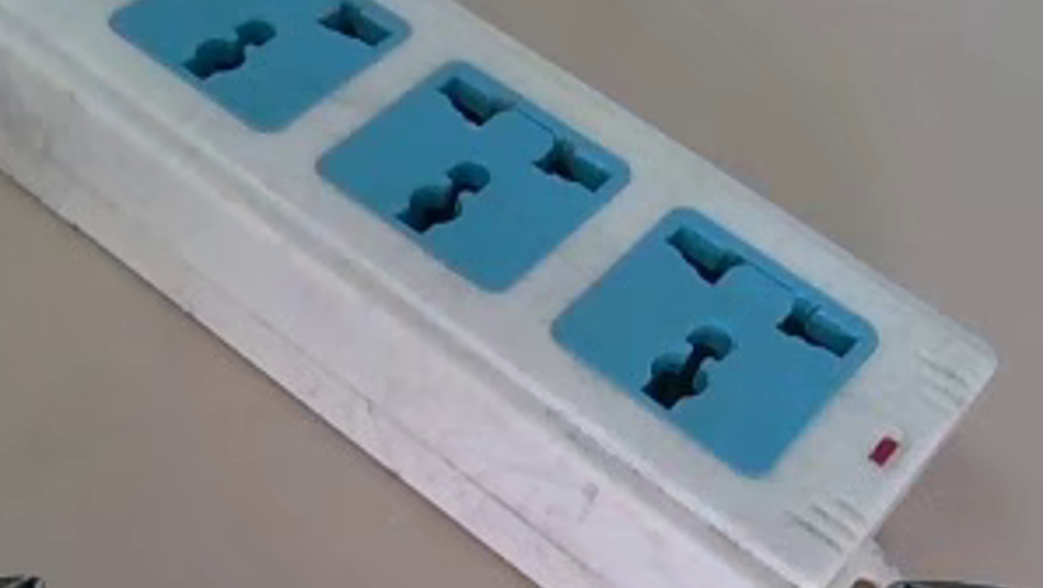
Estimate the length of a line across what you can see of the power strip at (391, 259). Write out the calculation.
Real span ≈ 6.7 cm
Edge pixels: (301, 396), (528, 51)
Span in pixels = √((528 - 301)² + (396 - 51)²) = 413 px
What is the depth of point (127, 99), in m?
0.209
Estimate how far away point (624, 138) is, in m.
0.216
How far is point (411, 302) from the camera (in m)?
0.194
